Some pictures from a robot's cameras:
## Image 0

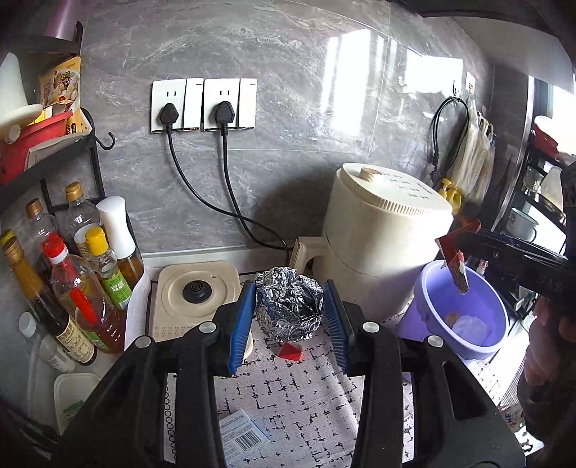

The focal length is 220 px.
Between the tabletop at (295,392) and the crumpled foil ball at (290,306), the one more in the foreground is the crumpled foil ball.
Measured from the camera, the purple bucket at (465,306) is 0.307 meters away.
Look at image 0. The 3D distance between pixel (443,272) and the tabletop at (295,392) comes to 0.322 meters.
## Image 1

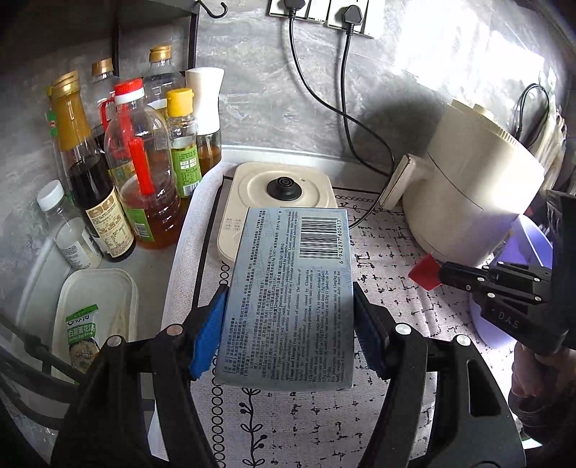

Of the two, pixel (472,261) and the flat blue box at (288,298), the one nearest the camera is the flat blue box at (288,298).
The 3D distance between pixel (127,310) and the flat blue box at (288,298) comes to 0.206 meters.
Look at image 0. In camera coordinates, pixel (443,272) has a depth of 0.322 meters.
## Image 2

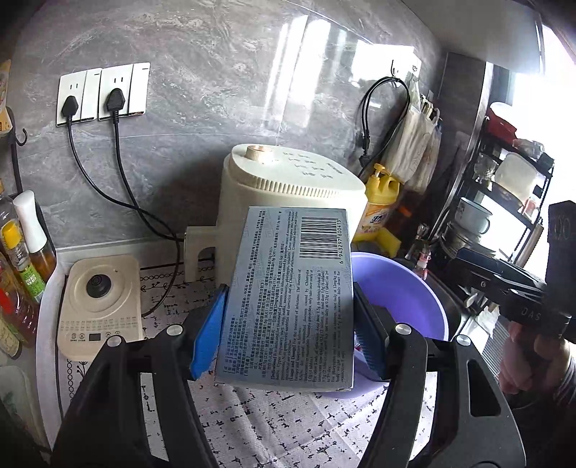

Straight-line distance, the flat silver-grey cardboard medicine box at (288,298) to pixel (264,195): 0.149 meters.
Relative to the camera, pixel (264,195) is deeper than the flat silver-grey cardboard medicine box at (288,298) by 0.129 meters.
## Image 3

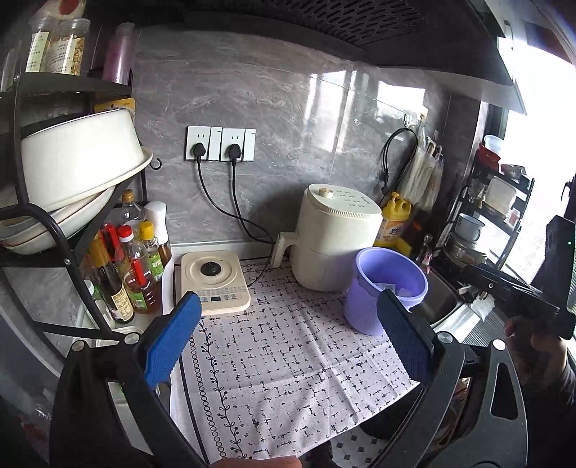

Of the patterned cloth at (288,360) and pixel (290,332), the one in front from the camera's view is the patterned cloth at (288,360).
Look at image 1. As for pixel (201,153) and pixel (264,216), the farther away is pixel (201,153).
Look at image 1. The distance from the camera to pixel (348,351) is 0.087 meters.
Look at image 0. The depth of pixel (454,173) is 0.519 meters.
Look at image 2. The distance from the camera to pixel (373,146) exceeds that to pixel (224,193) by 0.274 meters.
